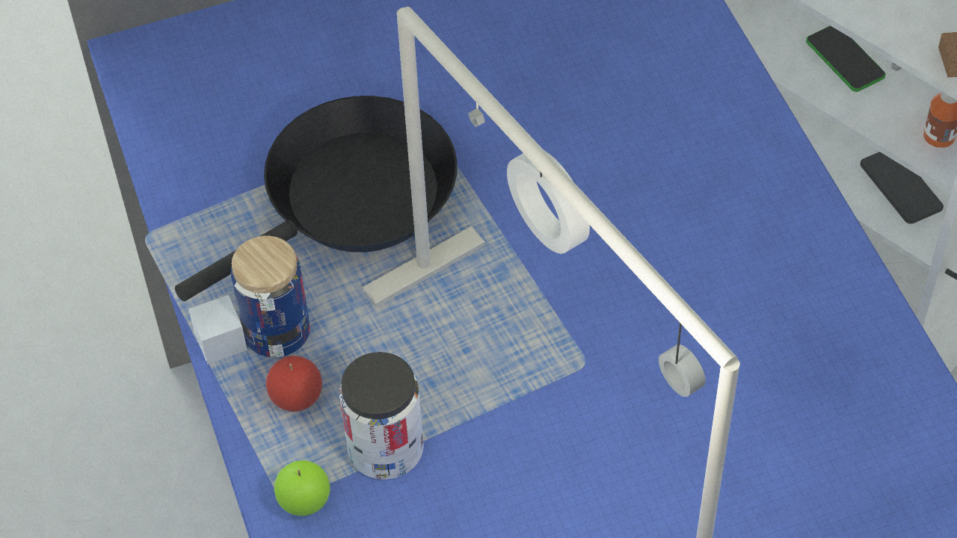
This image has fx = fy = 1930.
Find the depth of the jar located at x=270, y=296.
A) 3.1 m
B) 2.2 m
B)
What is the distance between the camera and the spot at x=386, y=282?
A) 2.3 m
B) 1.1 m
A)
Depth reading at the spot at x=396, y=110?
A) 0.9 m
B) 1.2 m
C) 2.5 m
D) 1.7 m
C)
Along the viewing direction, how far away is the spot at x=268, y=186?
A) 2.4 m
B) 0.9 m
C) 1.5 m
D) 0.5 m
A)
